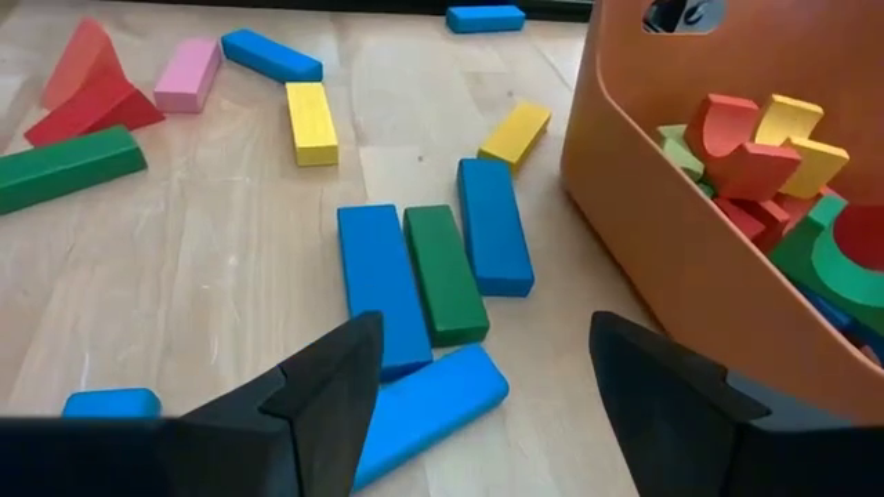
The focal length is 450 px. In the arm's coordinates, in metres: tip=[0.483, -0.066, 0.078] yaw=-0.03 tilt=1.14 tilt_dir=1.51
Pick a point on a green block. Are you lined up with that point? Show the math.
Green block: at (446, 282)
Where the gripper would land if lowered vertically: (454, 453)
Offset right in the picture: about -0.005 m
Offset up in the picture: about 0.069 m
Picture right, in the arm's axes = (cos(yaw), sin(yaw)) = (cos(-0.03), sin(-0.03)) = (1.000, -0.030)
Picture up, in the arm's axes = (-sin(yaw), cos(yaw)) = (0.030, 1.000)
Move = offset right * picture right + offset up * picture up = -0.005 * (1.000, -0.030) + 0.069 * (0.030, 1.000) = (-0.003, 0.069) m
New position = tip + move = (0.483, -0.066) + (-0.003, 0.069) = (0.480, 0.003) m
Distance to move = sqrt((-0.003)^2 + 0.069^2) = 0.069 m
Lined up (within 0.02 m)? 0.069 >= 0.02, so no
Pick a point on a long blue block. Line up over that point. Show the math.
Long blue block: at (439, 398)
Where the gripper would land if lowered vertically: (454, 453)
Offset right in the picture: about -0.006 m
Offset up in the picture: about 0.015 m
Picture right, in the arm's axes = (cos(yaw), sin(yaw)) = (cos(-0.03), sin(-0.03)) = (1.000, -0.030)
Picture up, in the arm's axes = (-sin(yaw), cos(yaw)) = (0.030, 1.000)
Move = offset right * picture right + offset up * picture up = -0.006 * (1.000, -0.030) + 0.015 * (0.030, 1.000) = (-0.006, 0.015) m
New position = tip + move = (0.483, -0.066) + (-0.006, 0.015) = (0.477, -0.051) m
Distance to move = sqrt((-0.006)^2 + 0.015^2) = 0.016 m
Lined up already (within 0.02 m)? 0.016 < 0.02, so yes
